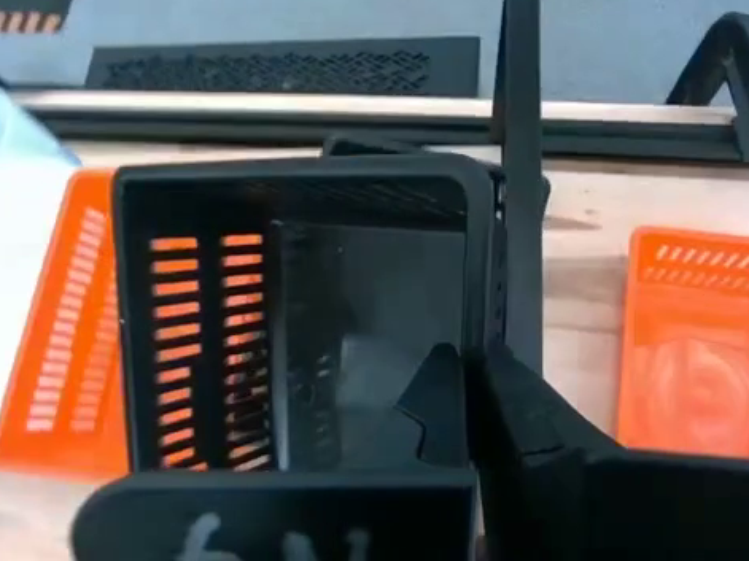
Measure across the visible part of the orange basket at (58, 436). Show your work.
Real size: about 13.7 cm
Edges: (58, 212), (58, 474)
Size in the image = 474 - 212 = 262 px
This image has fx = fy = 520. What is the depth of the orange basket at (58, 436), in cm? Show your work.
Distance from the camera = focal length * real size / size in the image = 520 * 13.7 / 262 = 27.2 cm
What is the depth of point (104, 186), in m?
0.284
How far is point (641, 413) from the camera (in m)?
0.296
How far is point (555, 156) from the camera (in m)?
0.349
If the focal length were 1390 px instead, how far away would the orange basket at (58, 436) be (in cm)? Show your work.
Distance from the camera = focal length * real size / size in the image = 1390 * 13.7 / 262 = 72.7 cm
